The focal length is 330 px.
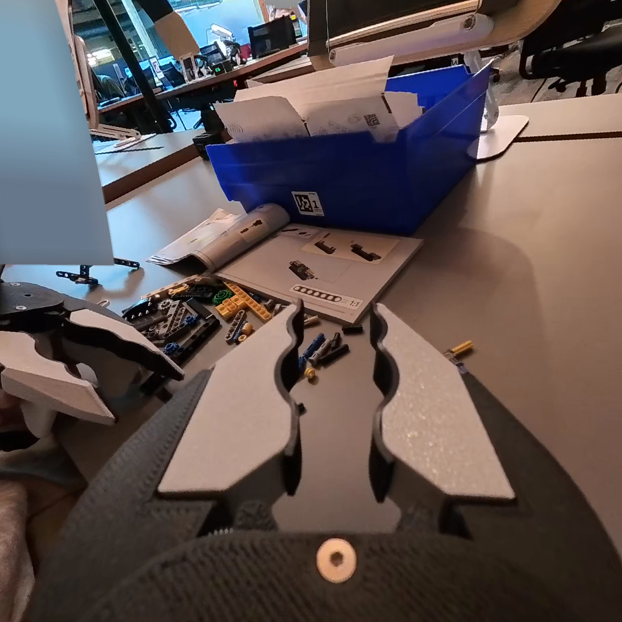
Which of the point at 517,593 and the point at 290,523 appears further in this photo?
the point at 290,523

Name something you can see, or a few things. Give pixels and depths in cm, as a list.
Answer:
- blue bin [350, 180]: 33.5 cm

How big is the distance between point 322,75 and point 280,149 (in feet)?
0.270

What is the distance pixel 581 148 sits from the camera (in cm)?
37.4

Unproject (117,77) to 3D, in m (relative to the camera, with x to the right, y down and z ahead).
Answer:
(-2.383, -2.921, 4.653)

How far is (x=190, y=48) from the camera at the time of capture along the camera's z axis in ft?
8.372

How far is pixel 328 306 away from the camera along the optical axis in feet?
0.925

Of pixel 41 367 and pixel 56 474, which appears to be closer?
pixel 41 367

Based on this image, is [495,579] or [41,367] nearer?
[495,579]

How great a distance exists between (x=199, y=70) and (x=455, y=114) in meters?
3.166

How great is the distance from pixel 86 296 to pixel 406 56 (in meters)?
0.493

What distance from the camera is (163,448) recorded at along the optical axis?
7.3 centimetres

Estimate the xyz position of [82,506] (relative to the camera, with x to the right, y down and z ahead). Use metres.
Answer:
(-0.041, 0.037, 0.062)

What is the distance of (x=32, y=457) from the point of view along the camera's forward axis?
27.3 cm

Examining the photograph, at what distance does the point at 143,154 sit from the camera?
3.455 ft

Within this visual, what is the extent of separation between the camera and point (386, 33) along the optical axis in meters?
0.409

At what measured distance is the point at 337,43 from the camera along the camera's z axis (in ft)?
1.510

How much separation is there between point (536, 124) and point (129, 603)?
630 mm
